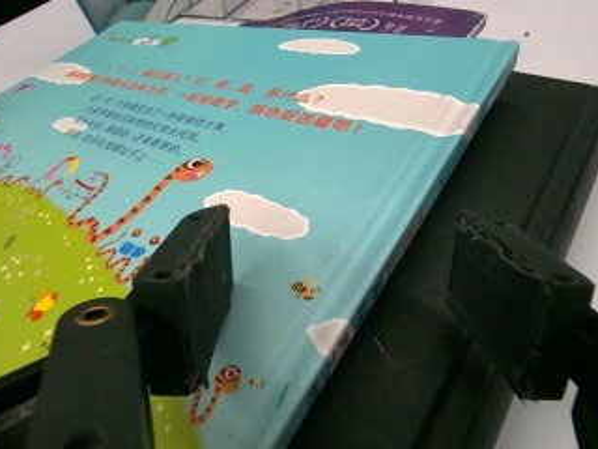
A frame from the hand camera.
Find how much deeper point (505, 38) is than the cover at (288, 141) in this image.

Roughly 12.3 centimeters farther from the camera.

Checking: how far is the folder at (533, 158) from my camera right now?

Somewhere near 14.4 centimeters.

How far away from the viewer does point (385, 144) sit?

12.9 centimeters or so.

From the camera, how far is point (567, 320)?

It's roughly 6.6 centimeters from the lens.

